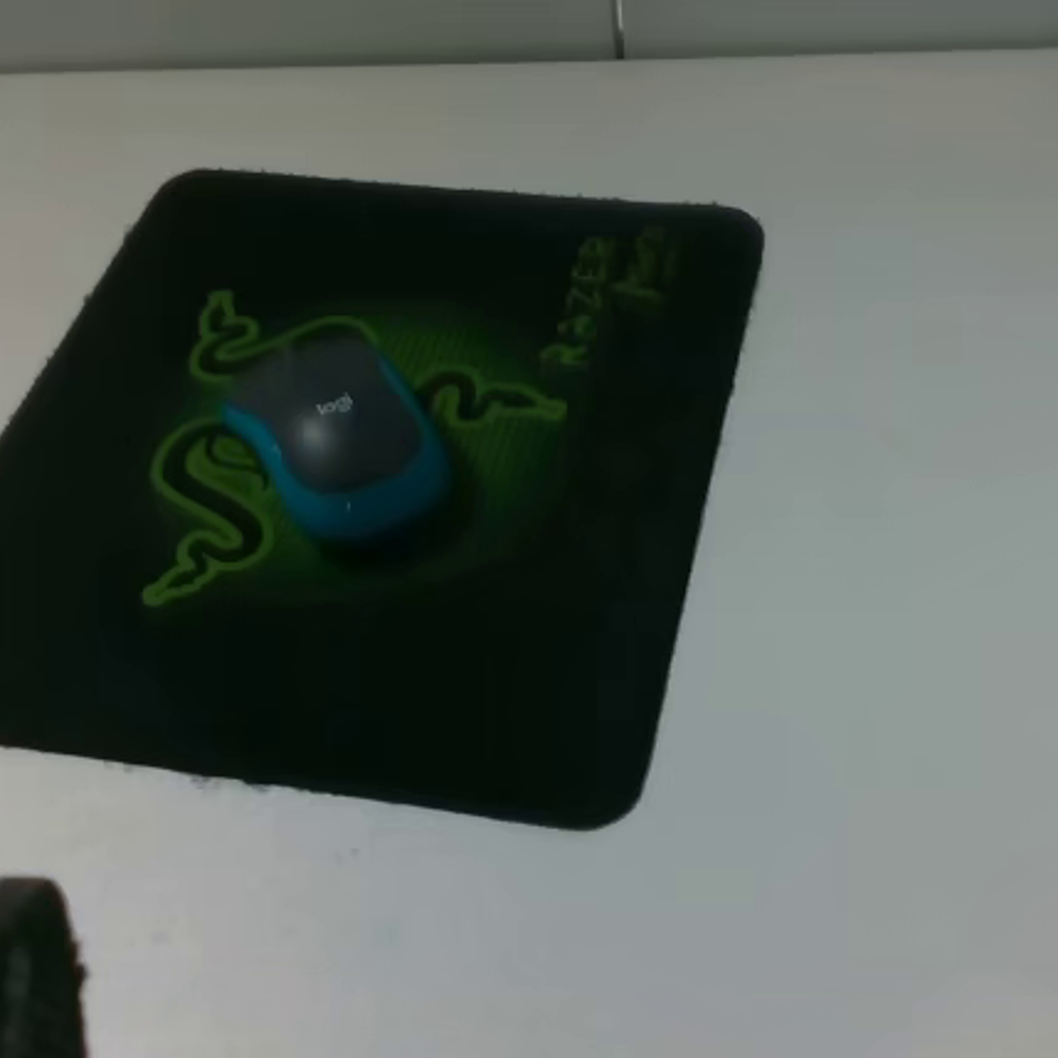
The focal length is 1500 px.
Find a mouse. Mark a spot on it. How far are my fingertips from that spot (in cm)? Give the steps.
Where the fingertips would meet: at (633, 966), depth ≈ 12.0 cm
Mouse: at (353, 455), depth ≈ 46.5 cm
Forward = object depth - fingertip depth = 46.5 - 12.0 = 34.5 cm
Right of the fingertips ≈ -7.9 cm
Down from the fingertips ≈ -7.2 cm
Straight-line distance = √(forward² + right² + down²) = √(34.5² + (-7.9)² + (-7.2)²) = 36.1 cm
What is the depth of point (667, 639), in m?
0.452
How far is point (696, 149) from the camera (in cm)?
60.0
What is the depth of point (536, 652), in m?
0.452
